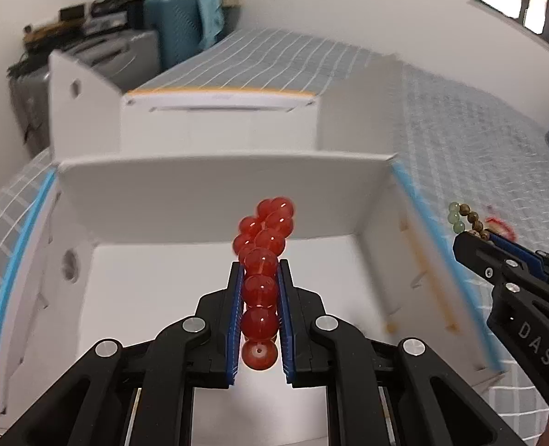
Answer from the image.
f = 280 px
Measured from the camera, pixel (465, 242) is 138 millimeters away.
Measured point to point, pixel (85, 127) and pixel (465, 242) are 371 millimeters apart.
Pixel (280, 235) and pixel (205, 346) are 69 millimeters apart.
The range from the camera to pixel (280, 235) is 130 millimeters.
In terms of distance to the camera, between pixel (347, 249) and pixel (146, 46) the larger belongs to pixel (146, 46).
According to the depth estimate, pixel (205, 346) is 71 millimeters from the camera.
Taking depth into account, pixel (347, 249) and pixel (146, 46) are 811 millimeters apart.
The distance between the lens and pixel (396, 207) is 268 millimeters.
